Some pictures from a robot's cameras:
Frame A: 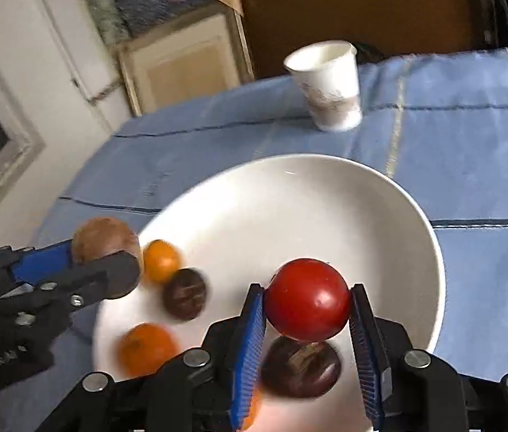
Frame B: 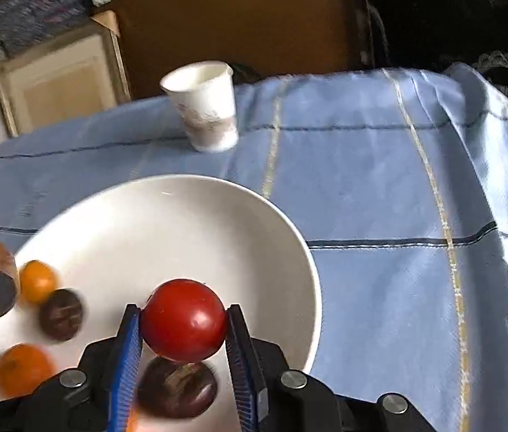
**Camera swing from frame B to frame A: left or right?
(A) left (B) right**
A

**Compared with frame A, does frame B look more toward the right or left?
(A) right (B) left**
A

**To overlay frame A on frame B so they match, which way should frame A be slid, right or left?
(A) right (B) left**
B

